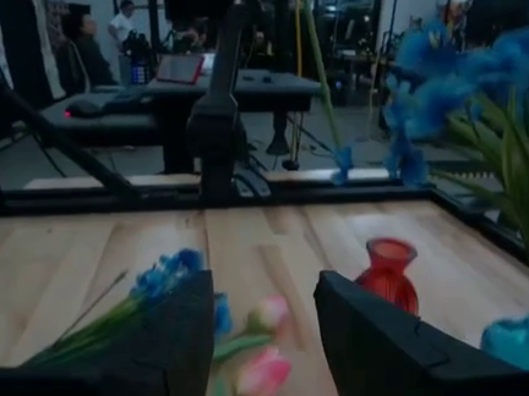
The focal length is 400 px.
1. If the image gets a direction arrow showing which way the gripper must move to reach the teal vase located at <514, 340>, does it point right or left?
right
2. Trading the positions of the teal vase located at <514, 340> and the red vase located at <383, 280>, which of them, the red vase located at <383, 280> or the teal vase located at <514, 340>, moves to the right?
the red vase
